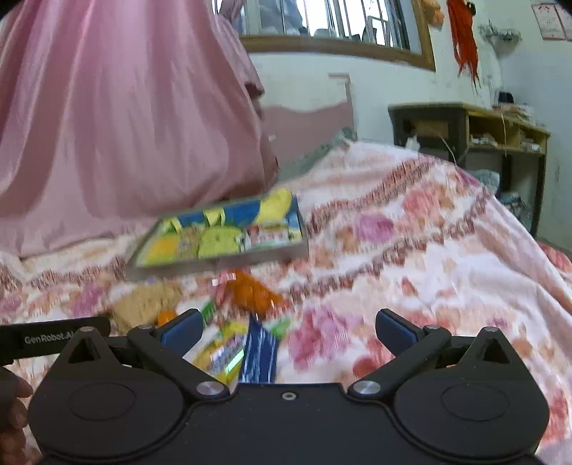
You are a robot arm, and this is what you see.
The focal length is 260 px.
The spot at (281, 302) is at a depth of 35.0 cm.
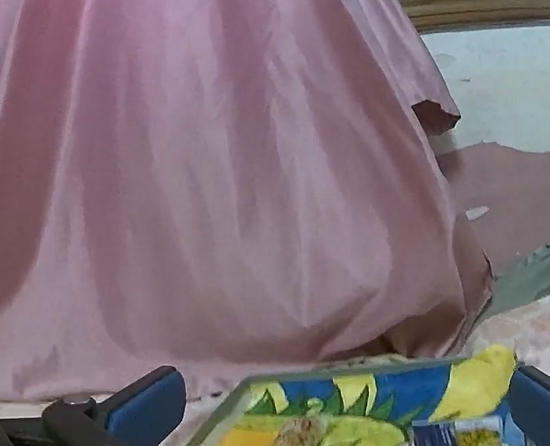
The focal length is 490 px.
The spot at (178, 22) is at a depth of 74.5 cm.
